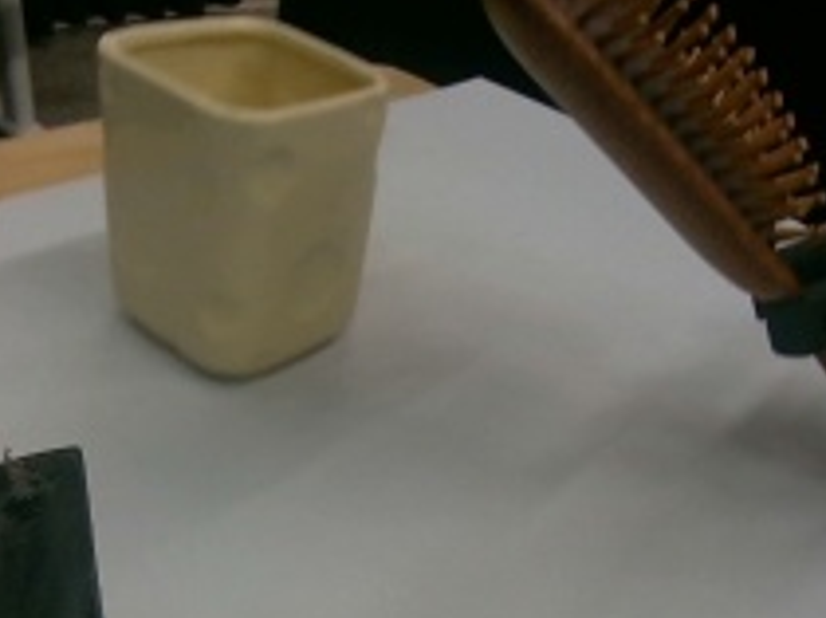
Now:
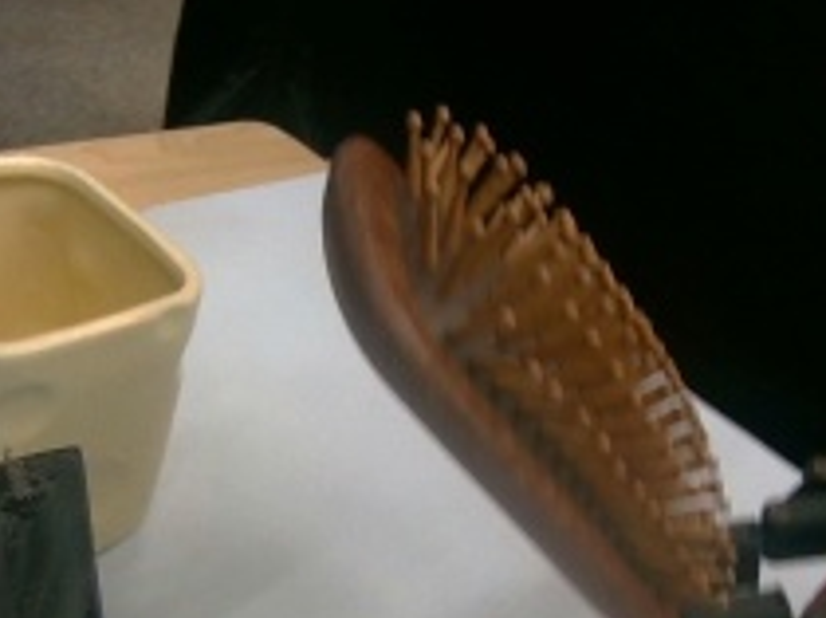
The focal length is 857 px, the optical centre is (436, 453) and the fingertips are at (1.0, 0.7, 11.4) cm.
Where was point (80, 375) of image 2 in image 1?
[312, 145]
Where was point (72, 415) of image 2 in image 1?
[306, 187]
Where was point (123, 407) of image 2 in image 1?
[340, 188]
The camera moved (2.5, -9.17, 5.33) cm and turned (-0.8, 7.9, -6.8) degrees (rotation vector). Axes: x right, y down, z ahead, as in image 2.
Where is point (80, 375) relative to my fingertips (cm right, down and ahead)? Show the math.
Match in image 1: (312, 145)
Lens distortion: small
With the camera's turn undone = (312, 145) rotated by (0.8, -7.9, 6.8) degrees = (227, 103)
Shift in y = 103 - 375 = -272 px
Pixels from centre = 103 - 453 = -350 px
Depth = (focal length * move down - pixels from centre * move ahead) / shift = (857 * (-9.17) - (-350) * 5.33) / (-272) = (-7858.69 - (-1865.5)) / (-272) = -5993.19 / (-272) = 22.0 cm
Right of the camera = (x - centre x) * depth / focal length = (80 - 436) * 22.0 / 857 = -9.1 cm
Down from the camera = (y - centre y) * depth / focal length = (375 - 453) * 22.0 / 857 = -2.0 cm
Offset = (right, down, depth) - fingertips = (-9.1, -2.0, 22.0) - (1.0, 0.7, 11.4) = (-10.1, -2.7, 10.6) cm
Between the fingers? no
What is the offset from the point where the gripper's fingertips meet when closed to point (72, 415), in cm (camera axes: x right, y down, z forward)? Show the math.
Match in image 1: (306, 187)
Lens distortion: small
With the camera's turn undone = (306, 187) rotated by (0.8, -7.9, 6.8) degrees = (216, 145)
Shift in y = 145 - 415 = -270 px
Pixels from centre = 145 - 453 = -308 px
Depth = (focal length * move down - pixels from centre * move ahead) / shift = (857 * (-9.17) - (-308) * 5.33) / (-270) = (-7858.69 - (-1641.64)) / (-270) = -6217.05 / (-270) = 23.0 cm
Right of the camera = (x - centre x) * depth / focal length = (72 - 436) * 23.0 / 857 = -9.8 cm
Down from the camera = (y - centre y) * depth / focal length = (415 - 453) * 23.0 / 857 = -1.0 cm
Offset = (right, down, depth) - fingertips = (-9.8, -1.0, 23.0) - (1.0, 0.7, 11.4) = (-10.8, -1.7, 11.6) cm
Between the fingers? no
